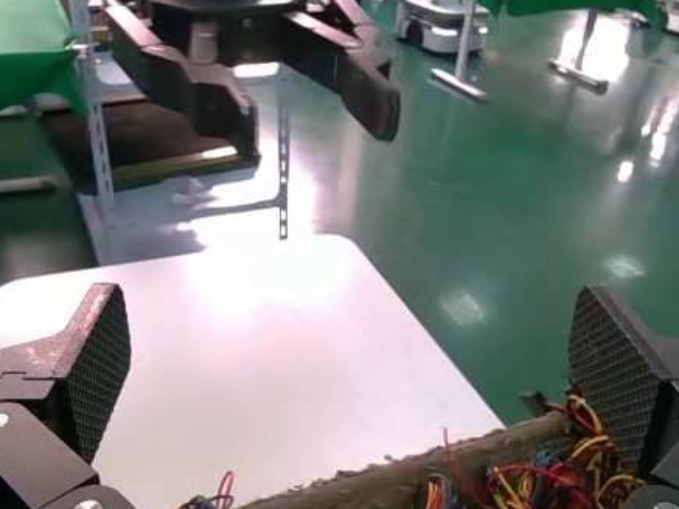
Q1. How far do you reckon pixel (314, 457) is from pixel (633, 245) in cm? No need to be exact.
A1. 189cm

Q2. Is pixel (445, 219) in front of pixel (650, 441), as seen from the camera? Reply YES or NO.
A2. NO

Q3. please estimate depth for pixel (98, 204)
Answer in cm. No need to be exact.
A3. 163cm

